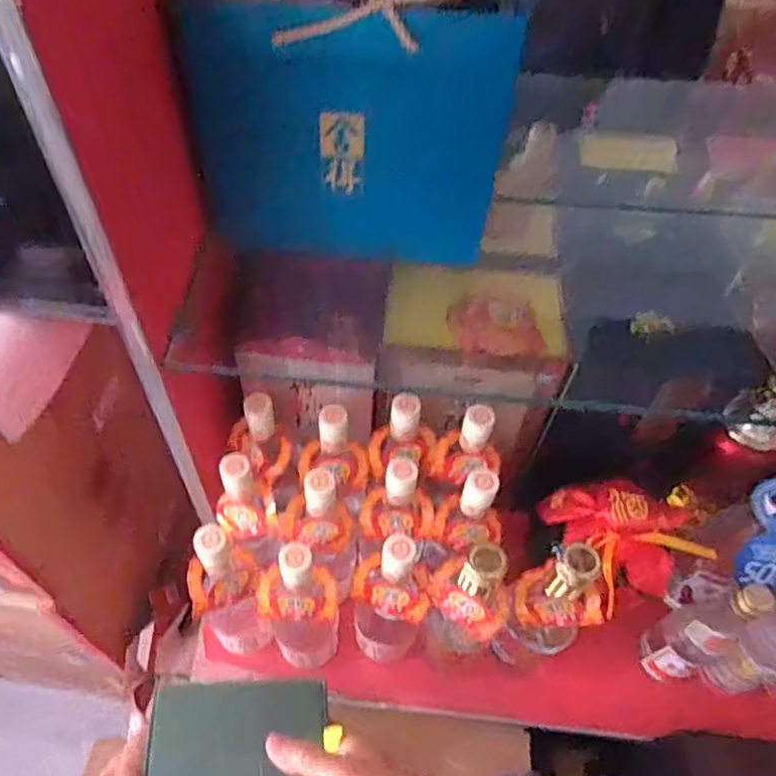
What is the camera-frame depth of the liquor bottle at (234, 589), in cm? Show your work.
Opposite edges: (212, 523), (239, 656)
True size parallel to the image plane ~ 13.6 cm
Size in pixels = sqrt((239 - 212)**2 + (656 - 523)**2) = 136 px
Focal length ~ 620 px
Depth = focal length * true size / size in pixels = 620 * 13.6 / 136 = 62.0 cm
